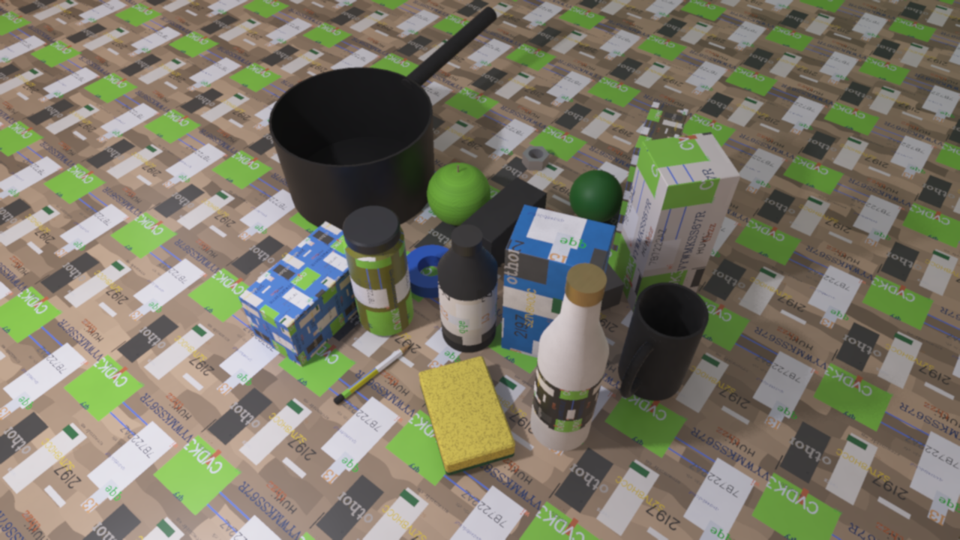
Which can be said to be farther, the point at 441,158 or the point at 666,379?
the point at 441,158

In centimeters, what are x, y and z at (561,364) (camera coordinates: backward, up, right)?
(-56.8, -7.9, 6.8)

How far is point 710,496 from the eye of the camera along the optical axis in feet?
2.116

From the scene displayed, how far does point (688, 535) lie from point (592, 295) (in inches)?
10.58

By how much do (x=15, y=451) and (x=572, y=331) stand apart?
563 mm

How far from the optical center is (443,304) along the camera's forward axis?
0.706m

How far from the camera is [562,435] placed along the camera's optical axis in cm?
65.0

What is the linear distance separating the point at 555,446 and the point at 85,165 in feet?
2.475

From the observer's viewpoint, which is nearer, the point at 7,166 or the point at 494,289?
the point at 494,289

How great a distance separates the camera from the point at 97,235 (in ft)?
2.842

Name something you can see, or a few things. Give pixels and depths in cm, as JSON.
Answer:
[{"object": "box", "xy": [303, 296], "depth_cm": 70.7}]

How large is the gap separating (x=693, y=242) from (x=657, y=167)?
0.103m

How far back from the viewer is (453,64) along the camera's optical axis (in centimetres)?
111.3

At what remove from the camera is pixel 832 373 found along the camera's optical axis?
2.403ft

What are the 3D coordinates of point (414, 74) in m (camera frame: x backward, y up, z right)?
(-0.893, 0.255, -0.086)

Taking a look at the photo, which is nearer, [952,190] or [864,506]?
[864,506]

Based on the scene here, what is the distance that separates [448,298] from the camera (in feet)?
2.256

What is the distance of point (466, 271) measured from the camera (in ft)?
2.169
